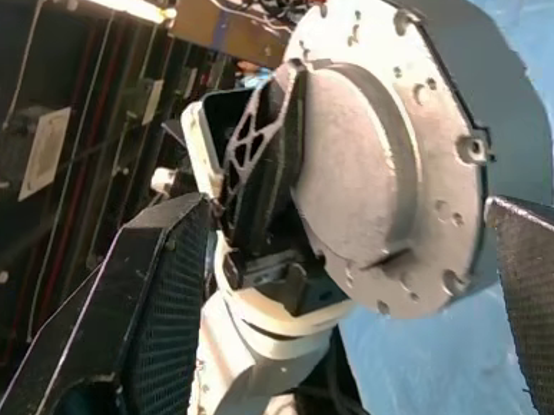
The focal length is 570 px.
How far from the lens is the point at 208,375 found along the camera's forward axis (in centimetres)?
28.9

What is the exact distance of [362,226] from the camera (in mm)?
140

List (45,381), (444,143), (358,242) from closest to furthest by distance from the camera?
(45,381), (444,143), (358,242)

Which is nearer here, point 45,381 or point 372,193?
point 45,381

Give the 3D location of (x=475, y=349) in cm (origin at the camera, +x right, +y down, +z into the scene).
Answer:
(11.4, 8.1, 33.0)

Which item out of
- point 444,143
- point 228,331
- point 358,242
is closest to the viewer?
point 444,143

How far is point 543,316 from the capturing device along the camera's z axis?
0.083 meters

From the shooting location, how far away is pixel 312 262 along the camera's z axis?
7.84 inches

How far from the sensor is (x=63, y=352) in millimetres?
64

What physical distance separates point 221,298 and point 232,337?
0.019m

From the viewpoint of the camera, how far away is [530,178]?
0.116 meters

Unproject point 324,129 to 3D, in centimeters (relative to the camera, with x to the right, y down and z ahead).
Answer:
(1.2, -2.0, 14.6)

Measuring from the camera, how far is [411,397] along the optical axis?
0.398 meters

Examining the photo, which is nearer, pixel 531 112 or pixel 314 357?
pixel 531 112

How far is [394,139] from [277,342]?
0.154 meters

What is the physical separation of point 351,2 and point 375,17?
0.43 inches

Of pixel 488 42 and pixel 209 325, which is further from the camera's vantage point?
pixel 209 325

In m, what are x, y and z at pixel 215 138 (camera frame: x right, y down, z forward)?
(-0.026, -0.030, 0.247)

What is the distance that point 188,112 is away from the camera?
256 millimetres

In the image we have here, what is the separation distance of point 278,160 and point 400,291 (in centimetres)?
4.9

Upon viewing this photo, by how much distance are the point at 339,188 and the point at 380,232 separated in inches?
0.73

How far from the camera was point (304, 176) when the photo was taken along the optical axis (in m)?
0.165

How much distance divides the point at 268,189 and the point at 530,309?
0.094 m
